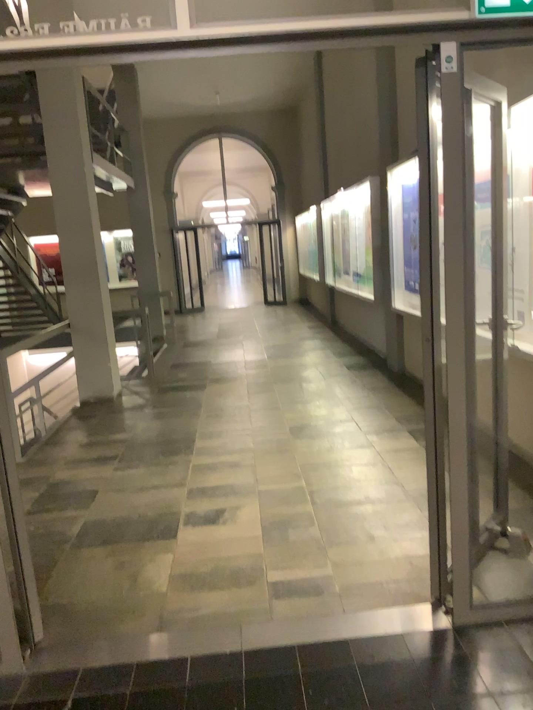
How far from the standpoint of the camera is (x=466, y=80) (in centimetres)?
257

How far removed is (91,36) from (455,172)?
1.27 meters

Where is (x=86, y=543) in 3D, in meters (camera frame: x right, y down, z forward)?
(-0.96, 1.05, 3.16)

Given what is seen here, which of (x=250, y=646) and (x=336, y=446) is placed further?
(x=336, y=446)

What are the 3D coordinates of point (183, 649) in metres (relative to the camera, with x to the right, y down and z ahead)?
(-0.31, 1.14, 2.24)

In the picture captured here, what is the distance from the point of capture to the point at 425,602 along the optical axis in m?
2.45

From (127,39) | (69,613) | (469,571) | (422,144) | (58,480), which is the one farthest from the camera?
(58,480)

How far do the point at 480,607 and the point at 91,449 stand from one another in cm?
315

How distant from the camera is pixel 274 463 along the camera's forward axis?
4.07 metres

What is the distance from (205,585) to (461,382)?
1446 millimetres

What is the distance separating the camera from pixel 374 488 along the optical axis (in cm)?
357

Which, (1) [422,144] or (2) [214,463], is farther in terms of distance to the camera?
(2) [214,463]

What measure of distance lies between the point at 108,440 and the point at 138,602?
2265 millimetres

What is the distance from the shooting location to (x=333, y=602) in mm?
2469

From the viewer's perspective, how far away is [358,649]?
7.15ft

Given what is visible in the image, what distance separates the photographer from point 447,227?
6.78 feet

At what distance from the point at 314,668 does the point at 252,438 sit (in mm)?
2496

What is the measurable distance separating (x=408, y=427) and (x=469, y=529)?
2408 millimetres

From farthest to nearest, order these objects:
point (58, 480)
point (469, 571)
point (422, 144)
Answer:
point (58, 480) → point (469, 571) → point (422, 144)

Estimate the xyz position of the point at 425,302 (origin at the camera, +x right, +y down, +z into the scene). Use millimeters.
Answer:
(605, -171, 2246)

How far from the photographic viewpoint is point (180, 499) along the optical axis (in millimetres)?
3615

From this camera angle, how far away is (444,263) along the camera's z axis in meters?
2.12

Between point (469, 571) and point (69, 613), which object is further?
point (69, 613)
